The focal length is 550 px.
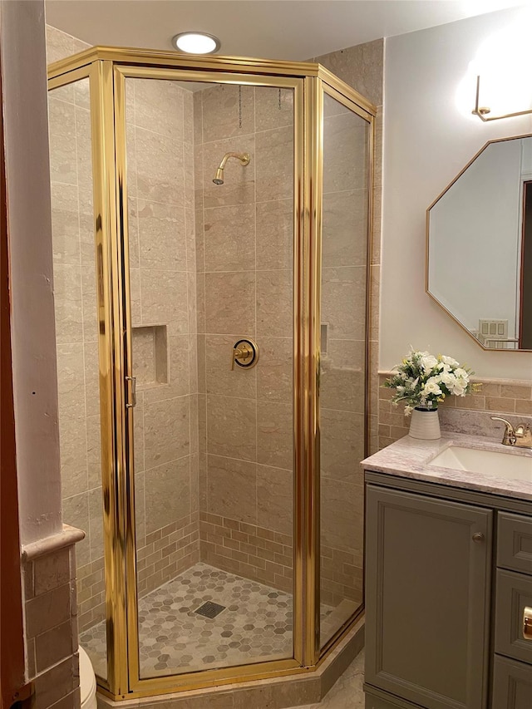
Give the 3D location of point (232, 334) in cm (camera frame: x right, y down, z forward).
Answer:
(-12, -7, 200)

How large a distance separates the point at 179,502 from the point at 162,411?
1.12 feet

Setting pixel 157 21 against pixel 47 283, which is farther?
pixel 157 21

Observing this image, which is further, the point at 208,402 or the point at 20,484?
the point at 208,402

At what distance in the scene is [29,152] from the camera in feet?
2.40

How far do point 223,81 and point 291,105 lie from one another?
0.77 ft

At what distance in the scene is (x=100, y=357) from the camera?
1779 millimetres

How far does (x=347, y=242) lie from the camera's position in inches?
83.4

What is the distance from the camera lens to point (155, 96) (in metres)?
1.81

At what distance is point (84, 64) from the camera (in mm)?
1708

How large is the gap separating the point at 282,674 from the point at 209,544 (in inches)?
20.3

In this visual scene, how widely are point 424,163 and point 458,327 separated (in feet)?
2.15

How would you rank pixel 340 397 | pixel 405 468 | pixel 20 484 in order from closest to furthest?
pixel 20 484 < pixel 405 468 < pixel 340 397

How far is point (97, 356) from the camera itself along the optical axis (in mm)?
1786

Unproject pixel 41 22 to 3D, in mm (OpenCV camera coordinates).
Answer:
(-302, -446, 743)

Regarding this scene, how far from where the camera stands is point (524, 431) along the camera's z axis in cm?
197

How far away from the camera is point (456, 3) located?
1923 mm

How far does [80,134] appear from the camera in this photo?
5.74 feet

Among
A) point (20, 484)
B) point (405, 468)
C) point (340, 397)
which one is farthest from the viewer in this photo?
point (340, 397)

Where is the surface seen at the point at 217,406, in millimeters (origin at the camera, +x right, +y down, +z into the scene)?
(-180, 194, 2053)

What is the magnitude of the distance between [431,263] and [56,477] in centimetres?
173

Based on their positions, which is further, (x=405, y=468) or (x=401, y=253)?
(x=401, y=253)

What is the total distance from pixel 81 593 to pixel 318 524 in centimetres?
85
